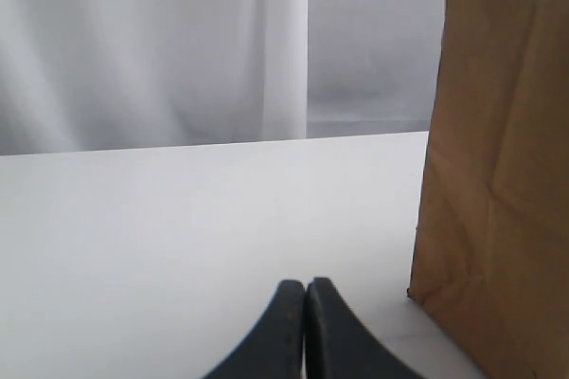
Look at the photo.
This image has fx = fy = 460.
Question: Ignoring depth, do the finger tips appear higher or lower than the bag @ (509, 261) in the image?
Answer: lower

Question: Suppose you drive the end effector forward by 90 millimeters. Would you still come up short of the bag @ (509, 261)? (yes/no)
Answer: yes

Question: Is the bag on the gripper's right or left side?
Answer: right

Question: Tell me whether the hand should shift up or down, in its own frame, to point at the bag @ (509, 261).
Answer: down

